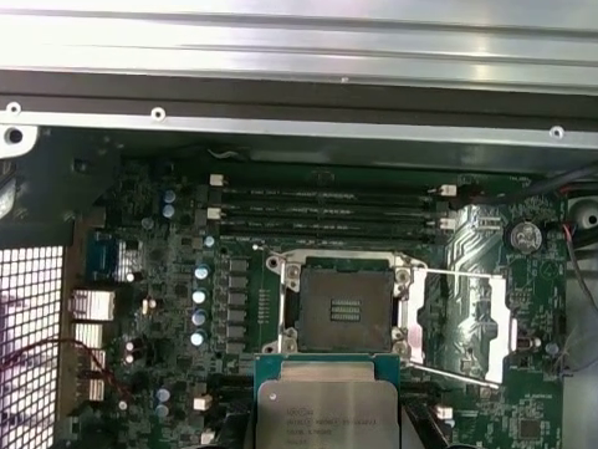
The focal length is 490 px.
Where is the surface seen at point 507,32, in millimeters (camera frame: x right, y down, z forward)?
(147, -135, 337)

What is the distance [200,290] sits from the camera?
12.20 inches

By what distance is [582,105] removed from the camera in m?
0.166

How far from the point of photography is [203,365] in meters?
0.317

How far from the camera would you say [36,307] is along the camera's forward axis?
10.11 inches

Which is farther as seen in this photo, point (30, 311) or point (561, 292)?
point (561, 292)

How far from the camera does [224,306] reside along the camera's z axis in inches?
12.37

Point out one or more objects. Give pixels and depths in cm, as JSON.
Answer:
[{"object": "green motherboard", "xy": [163, 316], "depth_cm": 31.6}, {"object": "cpu", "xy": [323, 429], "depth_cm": 14.4}]

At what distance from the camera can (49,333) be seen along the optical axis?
0.885 feet

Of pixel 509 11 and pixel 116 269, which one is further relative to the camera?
pixel 509 11

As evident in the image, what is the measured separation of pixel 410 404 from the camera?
0.470 feet

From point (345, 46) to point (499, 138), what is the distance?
0.198 m

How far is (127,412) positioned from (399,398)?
0.752ft

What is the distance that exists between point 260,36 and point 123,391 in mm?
249

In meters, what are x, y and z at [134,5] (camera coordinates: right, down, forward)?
(-0.114, -0.151, 0.337)

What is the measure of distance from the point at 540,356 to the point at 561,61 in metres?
0.204

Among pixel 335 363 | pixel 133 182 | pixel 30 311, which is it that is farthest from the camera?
pixel 133 182

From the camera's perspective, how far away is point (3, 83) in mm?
168
